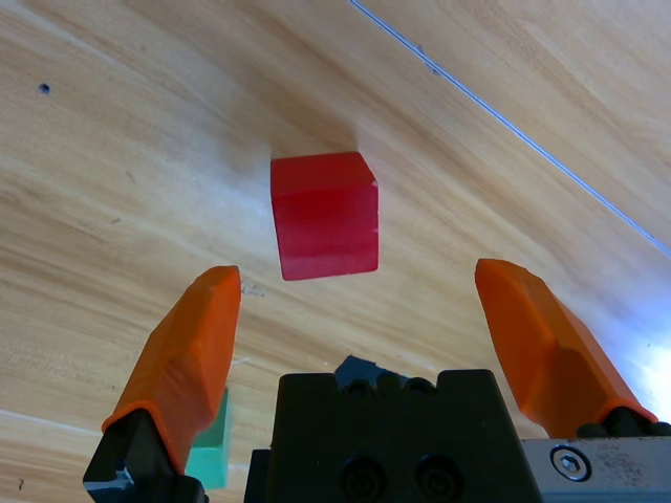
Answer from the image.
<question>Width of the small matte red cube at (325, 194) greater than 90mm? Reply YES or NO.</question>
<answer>NO.</answer>
